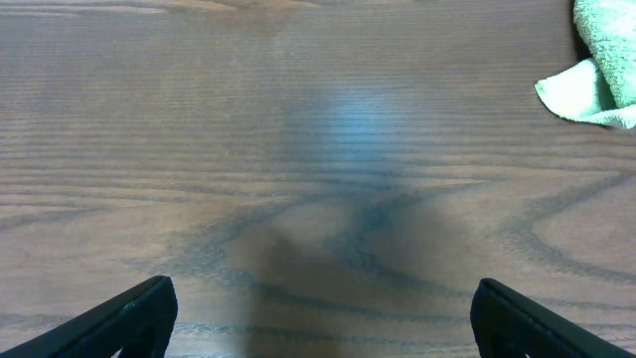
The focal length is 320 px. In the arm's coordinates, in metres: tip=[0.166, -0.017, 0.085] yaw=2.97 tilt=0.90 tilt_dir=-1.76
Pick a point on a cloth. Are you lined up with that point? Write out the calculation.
Cloth: pixel (588, 94)
Where the gripper would land if it went straight down: (315, 311)
Gap right in the picture ≈ 0.207 m
Gap up in the picture ≈ 0.154 m
Picture right, in the arm's axes = (cos(yaw), sin(yaw)) = (cos(2.97), sin(2.97)) = (-0.985, 0.171)
Picture up, in the arm's axes = (-sin(yaw), cos(yaw)) = (-0.171, -0.985)
Move = gap right × picture right + gap up × picture up = 0.207 × (-0.985, 0.171) + 0.154 × (-0.171, -0.985) = (-0.230, -0.116) m
Target = tip + move = (0.166, -0.017) + (-0.230, -0.116) = (-0.064, -0.133) m
Length of the move = √((-0.230)² + (-0.116)²) = 0.258 m
Lined up (within 0.02 m)? 0.258 ≥ 0.02, so no
